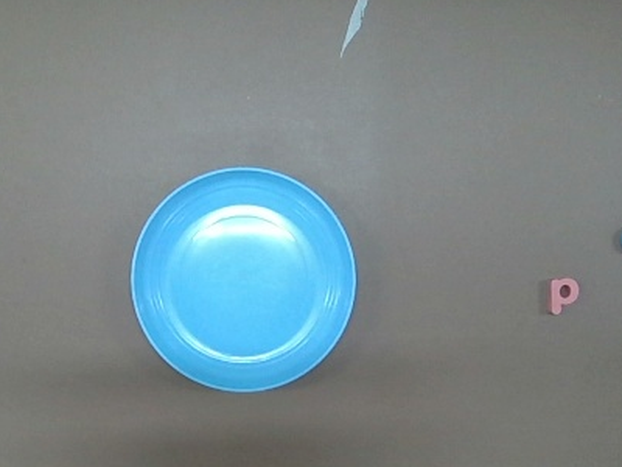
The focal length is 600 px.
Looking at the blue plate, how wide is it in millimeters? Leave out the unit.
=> 195
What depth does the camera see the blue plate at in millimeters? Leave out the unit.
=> 545
